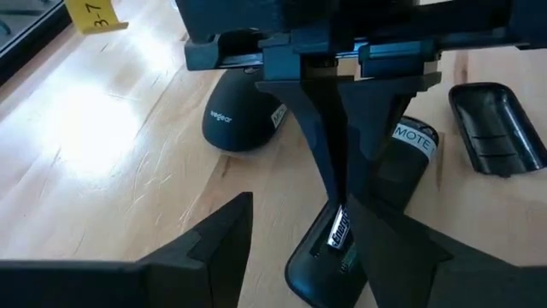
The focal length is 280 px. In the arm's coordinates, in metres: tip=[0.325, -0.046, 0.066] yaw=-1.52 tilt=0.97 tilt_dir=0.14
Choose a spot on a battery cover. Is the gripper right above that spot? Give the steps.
Battery cover: at (495, 126)
Where the gripper would land: (308, 250)
Error right in the picture ~ 0.131 m
Error up in the picture ~ 0.074 m
Picture right, in the arm's axes = (cos(yaw), sin(yaw)) = (cos(-1.52), sin(-1.52)) = (0.051, -0.999)
Picture up, in the arm's axes = (-sin(yaw), cos(yaw)) = (0.999, 0.051)
Move = error right * picture right + error up * picture up = 0.131 * (0.051, -0.999) + 0.074 * (0.999, 0.051) = (0.081, -0.127) m
New position = tip + move = (0.325, -0.046) + (0.081, -0.127) = (0.406, -0.173) m
Length of the move = sqrt(0.081**2 + (-0.127)**2) = 0.151 m
Lined up (within 0.02 m)? 0.151 >= 0.02, so no
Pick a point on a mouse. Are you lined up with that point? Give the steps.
Mouse: at (241, 120)
Where the gripper would land: (308, 250)
Error right in the picture ~ -0.041 m
Error up in the picture ~ 0.092 m
Picture right, in the arm's axes = (cos(yaw), sin(yaw)) = (cos(-1.52), sin(-1.52)) = (0.051, -0.999)
Picture up, in the arm's axes = (-sin(yaw), cos(yaw)) = (0.999, 0.051)
Move = error right * picture right + error up * picture up = -0.041 * (0.051, -0.999) + 0.092 * (0.999, 0.051) = (0.090, 0.046) m
New position = tip + move = (0.325, -0.046) + (0.090, 0.046) = (0.415, 0.000) m
Length of the move = sqrt(0.090**2 + 0.046**2) = 0.101 m
Lined up (within 0.02 m)? 0.101 >= 0.02, so no
